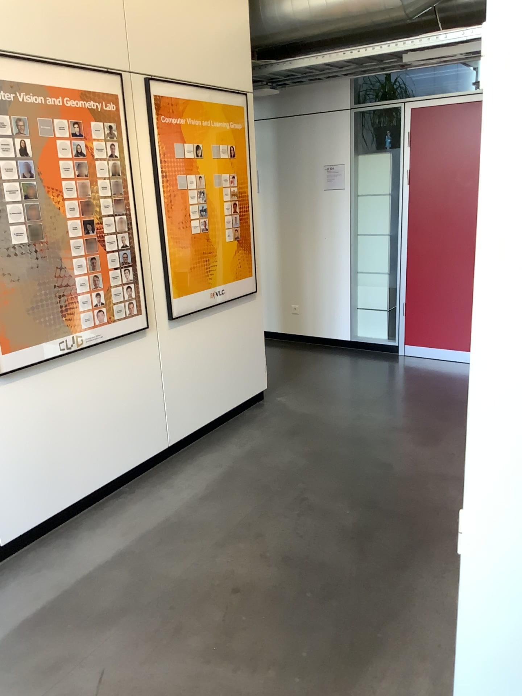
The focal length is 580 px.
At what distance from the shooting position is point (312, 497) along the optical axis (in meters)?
3.00

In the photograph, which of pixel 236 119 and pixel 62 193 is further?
pixel 236 119

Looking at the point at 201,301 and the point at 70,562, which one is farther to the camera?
the point at 201,301

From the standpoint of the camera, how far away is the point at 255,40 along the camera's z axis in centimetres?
421

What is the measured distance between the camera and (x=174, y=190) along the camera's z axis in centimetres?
327

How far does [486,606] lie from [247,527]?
184cm

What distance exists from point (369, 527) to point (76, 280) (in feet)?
5.95

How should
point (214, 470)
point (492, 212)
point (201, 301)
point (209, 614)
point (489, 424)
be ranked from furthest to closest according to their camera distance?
1. point (201, 301)
2. point (214, 470)
3. point (209, 614)
4. point (489, 424)
5. point (492, 212)

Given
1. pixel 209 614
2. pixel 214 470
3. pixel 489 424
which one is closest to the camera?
pixel 489 424

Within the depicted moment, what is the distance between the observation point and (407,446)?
353cm

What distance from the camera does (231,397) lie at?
404 cm

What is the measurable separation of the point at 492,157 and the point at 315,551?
6.89ft

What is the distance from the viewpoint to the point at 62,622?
221 cm

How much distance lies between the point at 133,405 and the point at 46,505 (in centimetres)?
70

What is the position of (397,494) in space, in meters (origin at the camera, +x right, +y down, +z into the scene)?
(0.71, 0.80, 2.98)

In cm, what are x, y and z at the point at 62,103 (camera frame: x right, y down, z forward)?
(-89, -106, 260)

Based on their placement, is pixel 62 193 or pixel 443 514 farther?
pixel 443 514

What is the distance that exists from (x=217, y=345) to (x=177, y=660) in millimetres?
2137

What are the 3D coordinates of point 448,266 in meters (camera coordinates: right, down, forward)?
(1.55, -0.61, 4.76)

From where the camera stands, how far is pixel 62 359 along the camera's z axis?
2.75m

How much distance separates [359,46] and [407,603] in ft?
12.5

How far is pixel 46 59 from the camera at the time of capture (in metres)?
2.52

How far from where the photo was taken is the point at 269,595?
230cm
